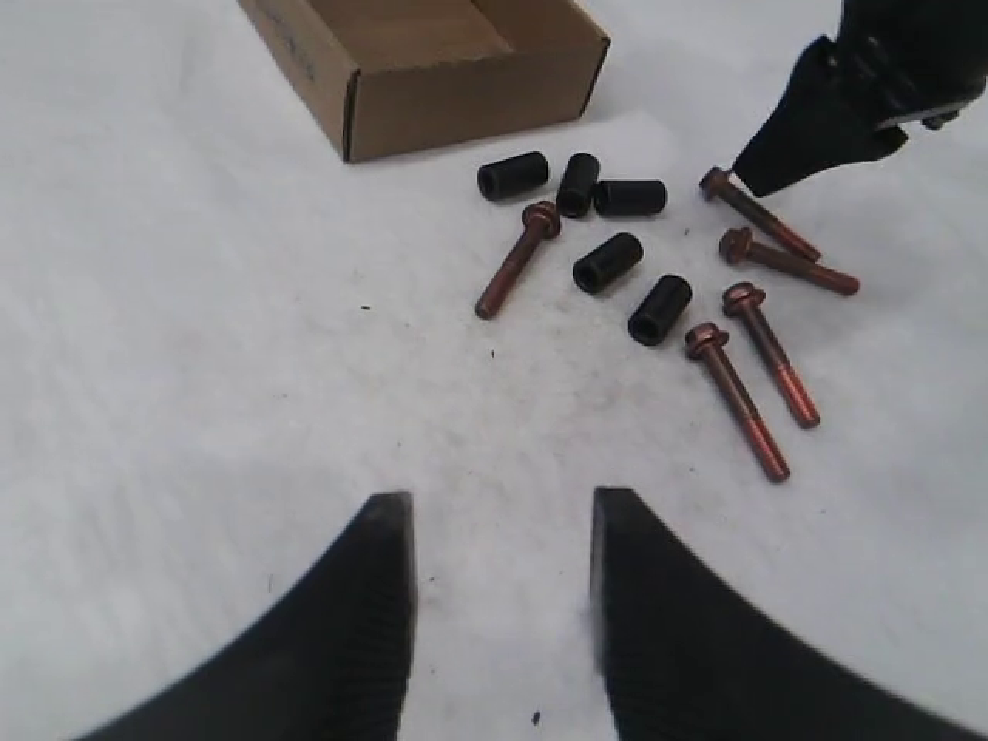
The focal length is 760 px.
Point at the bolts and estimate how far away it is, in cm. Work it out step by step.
Location: (737, 400)
Endpoints: (694, 326), (789, 469)
Size in pixels = sqrt((789 - 694)^2 + (469 - 326)^2) = 172 px
True size ≈ 7.2 cm
Distance = focal length * true size / size in pixels = 760 * 7.2 / 172 = 31.8 cm
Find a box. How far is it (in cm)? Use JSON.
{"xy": [448, 70], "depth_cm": 35.9}
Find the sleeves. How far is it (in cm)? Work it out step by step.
Location: (609, 260)
Endpoints: (576, 285), (640, 241)
Size in pixels = sqrt((640 - 576)^2 + (285 - 241)^2) = 78 px
True size ≈ 3.9 cm
Distance = focal length * true size / size in pixels = 760 * 3.9 / 78 = 38.0 cm
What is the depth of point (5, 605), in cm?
22.1
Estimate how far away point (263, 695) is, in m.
0.068
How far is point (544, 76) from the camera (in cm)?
39.5
